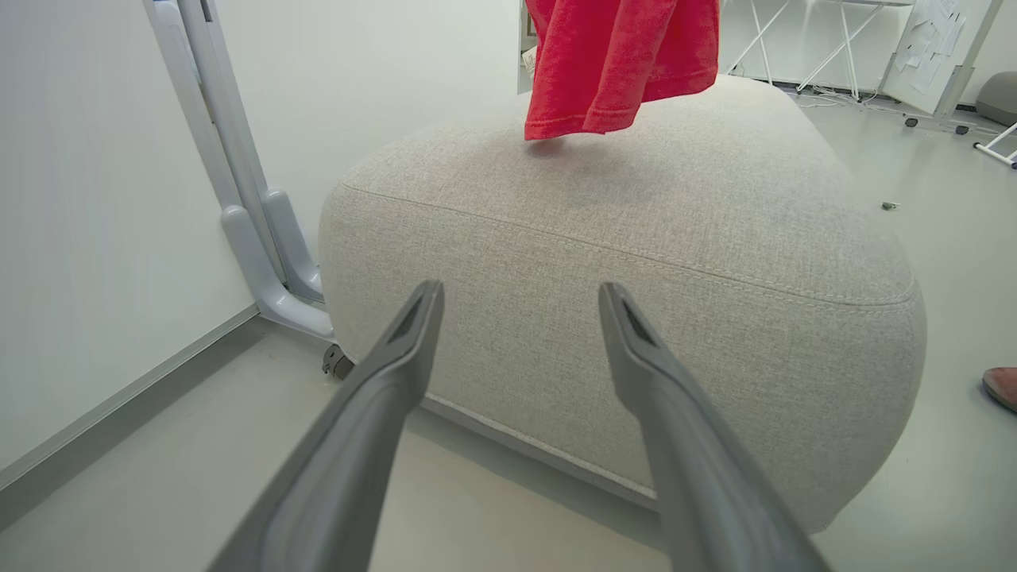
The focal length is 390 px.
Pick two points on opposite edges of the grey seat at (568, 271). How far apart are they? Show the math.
Physical size ≈ 49.7 cm
Edge pixels: (319, 231), (925, 329)
Size in the image = √((925 − 319)² + (329 − 231)²) = 614 px
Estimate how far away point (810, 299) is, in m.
0.243
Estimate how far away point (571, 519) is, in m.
0.420
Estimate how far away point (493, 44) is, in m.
1.075
